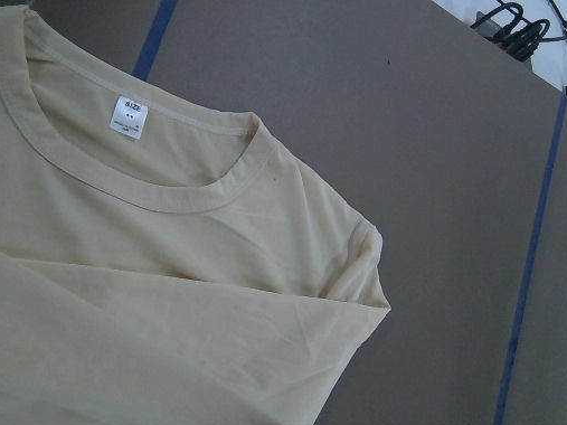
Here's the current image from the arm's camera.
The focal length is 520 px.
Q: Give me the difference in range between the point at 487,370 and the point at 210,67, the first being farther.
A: Looks like 0.099 m.
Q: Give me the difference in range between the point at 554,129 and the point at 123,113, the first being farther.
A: Looks like 0.206 m.
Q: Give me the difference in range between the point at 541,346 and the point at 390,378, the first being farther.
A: Looks like 0.086 m.
